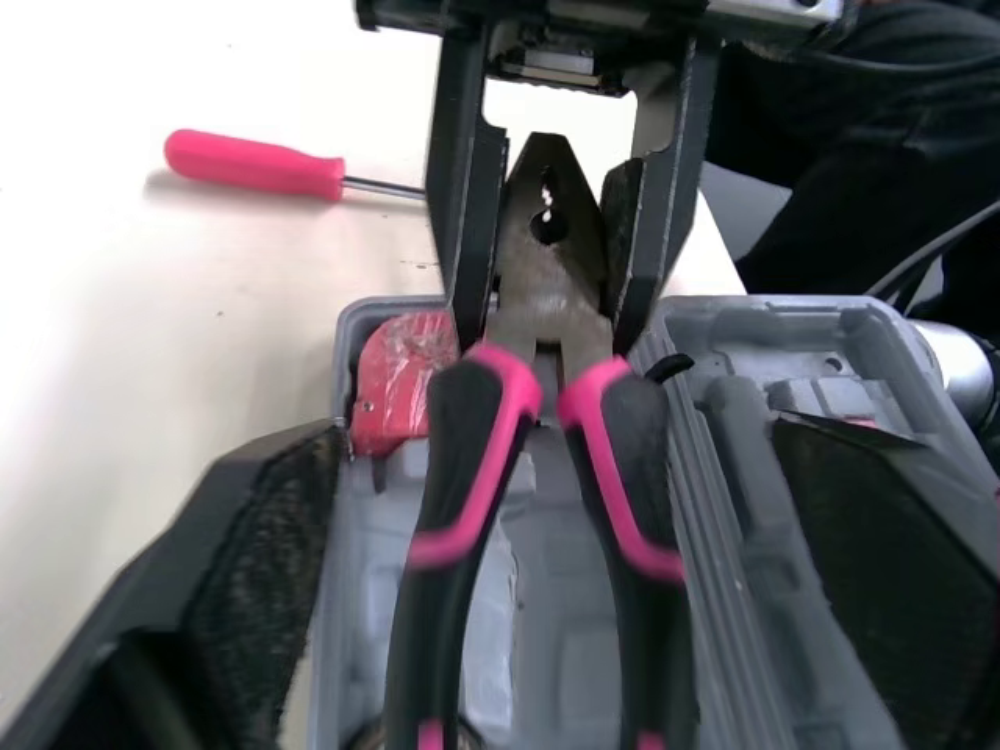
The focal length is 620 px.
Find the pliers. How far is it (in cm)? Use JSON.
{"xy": [485, 402], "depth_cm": 10.6}
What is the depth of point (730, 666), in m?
0.18
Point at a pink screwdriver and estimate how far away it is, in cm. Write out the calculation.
Pixel: (207, 157)
Opposite edges: (290, 193), (298, 151)
Apparent size = √((298 − 290)² + (193 − 151)²) = 43 px
True size ≈ 2.1 cm
Distance from the camera = focal length × true size ÷ apparent size = 620 × 2.1 ÷ 43 = 30.3 cm
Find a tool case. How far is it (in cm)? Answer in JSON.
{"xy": [786, 672], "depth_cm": 18.4}
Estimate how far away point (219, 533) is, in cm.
6.1
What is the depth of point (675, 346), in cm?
25.7
